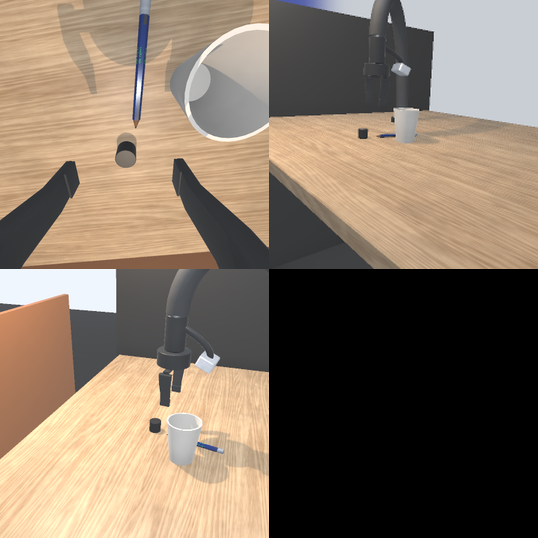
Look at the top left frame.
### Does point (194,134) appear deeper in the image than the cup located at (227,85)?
yep

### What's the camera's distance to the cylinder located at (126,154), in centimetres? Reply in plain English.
The cylinder located at (126,154) sits 19.0 centimetres from the camera.

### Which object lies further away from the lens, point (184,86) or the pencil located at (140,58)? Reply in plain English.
Of the two, point (184,86) and the pencil located at (140,58), the farther is the pencil located at (140,58).

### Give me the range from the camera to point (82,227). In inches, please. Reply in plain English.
In this image, the depth of point (82,227) is roughly 11.4 inches.

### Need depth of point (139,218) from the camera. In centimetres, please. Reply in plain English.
Seen from the camera, point (139,218) lies at a depth of 27.9 centimetres.

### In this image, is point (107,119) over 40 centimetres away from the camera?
nope

